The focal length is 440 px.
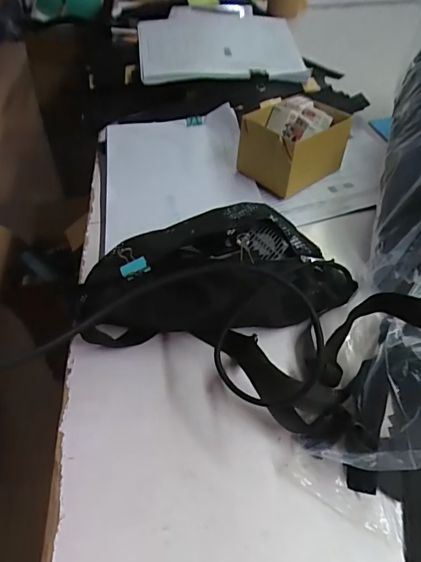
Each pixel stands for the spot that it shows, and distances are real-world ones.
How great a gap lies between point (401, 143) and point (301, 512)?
417mm

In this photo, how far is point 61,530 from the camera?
343 millimetres

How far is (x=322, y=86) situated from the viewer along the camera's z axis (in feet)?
2.800

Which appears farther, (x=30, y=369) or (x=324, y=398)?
(x=30, y=369)

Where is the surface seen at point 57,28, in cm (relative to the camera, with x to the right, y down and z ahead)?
(-45.8, -75.2, 132.5)

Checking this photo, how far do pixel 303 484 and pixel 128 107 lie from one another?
78.1cm

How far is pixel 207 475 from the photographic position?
1.198ft

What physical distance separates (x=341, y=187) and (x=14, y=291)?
789mm

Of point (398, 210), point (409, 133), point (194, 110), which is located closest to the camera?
point (398, 210)

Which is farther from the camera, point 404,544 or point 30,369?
point 30,369

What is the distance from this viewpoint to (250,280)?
40.2 cm

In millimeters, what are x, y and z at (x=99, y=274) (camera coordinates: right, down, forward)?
(-118, -7, 469)

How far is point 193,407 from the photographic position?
411mm

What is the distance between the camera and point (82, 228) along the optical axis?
3.657ft

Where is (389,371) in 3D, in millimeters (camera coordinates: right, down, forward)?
(145, 73, 359)

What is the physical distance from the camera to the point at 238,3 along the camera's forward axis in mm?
970

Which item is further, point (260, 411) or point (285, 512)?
point (260, 411)

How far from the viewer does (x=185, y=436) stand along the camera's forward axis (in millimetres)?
391

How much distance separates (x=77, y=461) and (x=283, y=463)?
0.176 m

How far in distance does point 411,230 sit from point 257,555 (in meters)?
0.314

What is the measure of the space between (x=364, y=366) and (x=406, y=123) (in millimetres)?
325

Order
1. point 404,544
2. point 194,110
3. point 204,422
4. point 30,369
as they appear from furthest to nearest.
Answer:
point 30,369, point 194,110, point 204,422, point 404,544

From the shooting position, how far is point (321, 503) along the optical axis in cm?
35.2
